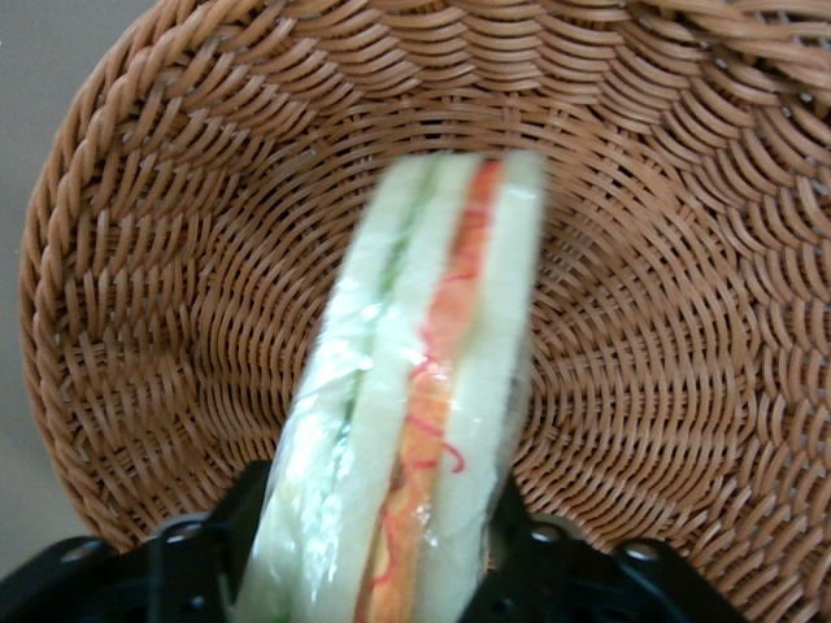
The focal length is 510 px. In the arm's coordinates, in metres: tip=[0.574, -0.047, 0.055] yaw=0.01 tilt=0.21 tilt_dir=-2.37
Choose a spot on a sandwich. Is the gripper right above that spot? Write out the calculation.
Sandwich: pixel (408, 404)
Where the gripper would land: (381, 479)
Gap right in the image ≈ 0.013 m
Gap up in the image ≈ 0.041 m
Image right, in the arm's axes = (cos(yaw), sin(yaw)) = (cos(0.01), sin(0.01)) = (1.000, 0.010)
Image up, in the arm's axes = (-sin(yaw), cos(yaw)) = (-0.010, 1.000)
Move = gap right · image right + gap up · image up = 0.013 · (1.000, 0.010) + 0.041 · (-0.010, 1.000) = (0.013, 0.041) m
New position = tip + move = (0.574, -0.047) + (0.013, 0.041) = (0.587, -0.006) m
Distance to move = √(0.013² + 0.041²) = 0.043 m
Lined up (within 0.02 m)? 0.043 ≥ 0.02, so no
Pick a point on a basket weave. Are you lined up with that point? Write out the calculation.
Basket weave: pixel (651, 326)
Where the gripper would land: (381, 479)
Gap right in the image ≈ 0.089 m
Gap up in the image ≈ 0.042 m
Image right, in the arm's axes = (cos(yaw), sin(yaw)) = (cos(0.01), sin(0.01)) = (1.000, 0.010)
Image up, in the arm's axes = (-sin(yaw), cos(yaw)) = (-0.010, 1.000)
Move = gap right · image right + gap up · image up = 0.089 · (1.000, 0.010) + 0.042 · (-0.010, 1.000) = (0.089, 0.043) m
New position = tip + move = (0.574, -0.047) + (0.089, 0.043) = (0.663, -0.004) m
Distance to move = √(0.089² + 0.043²) = 0.099 m
Lined up (within 0.02 m)? 0.099 ≥ 0.02, so no
